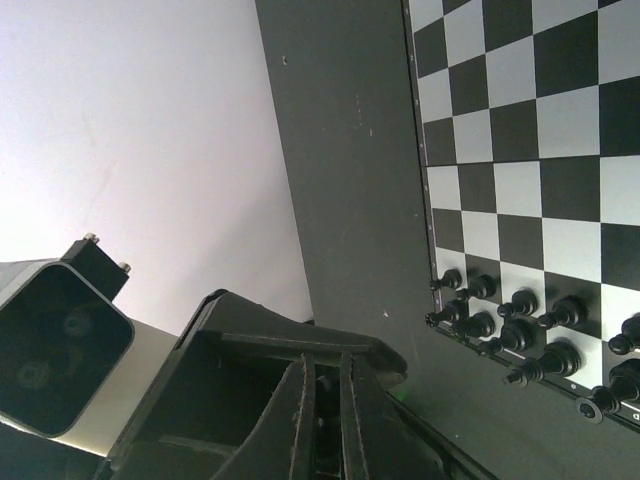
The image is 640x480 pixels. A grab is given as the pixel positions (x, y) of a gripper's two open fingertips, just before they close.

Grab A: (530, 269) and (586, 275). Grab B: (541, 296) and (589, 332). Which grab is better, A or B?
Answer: B

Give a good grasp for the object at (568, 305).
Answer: [[538, 294], [594, 332]]

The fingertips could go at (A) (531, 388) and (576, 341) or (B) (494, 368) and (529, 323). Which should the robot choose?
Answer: A

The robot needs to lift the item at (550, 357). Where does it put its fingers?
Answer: [[528, 337], [568, 390]]

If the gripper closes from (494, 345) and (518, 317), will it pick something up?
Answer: Yes

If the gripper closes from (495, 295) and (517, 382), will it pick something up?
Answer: Yes

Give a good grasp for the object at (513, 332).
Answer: [[502, 354], [520, 320]]

